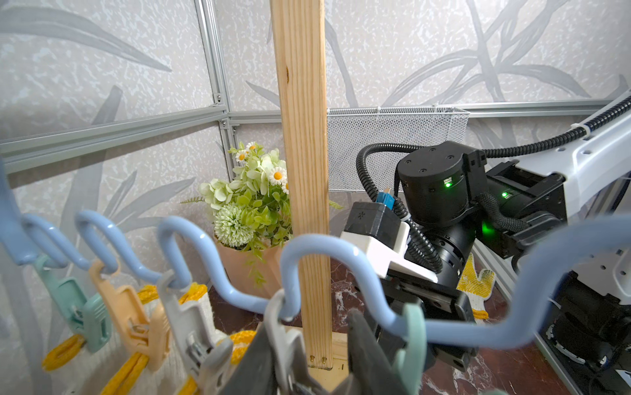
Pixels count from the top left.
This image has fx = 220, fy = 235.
- If I'm looking through this camera, how far away is pixel column 133, row 92? Tell me briefly.
- Estimated at 39.7 cm.
- Is pixel column 520, row 20 or pixel column 401, row 284 the nearer one? Tell me briefly.
- Pixel column 401, row 284 is closer.
- How far into the scene is pixel column 137, row 94, counting from the camera? Tell me briefly.
- Around 40.6 cm.
- What's the distance between pixel column 276, row 297 and pixel column 520, row 20? Tell me briefly.
- About 71.9 cm, straight-line.
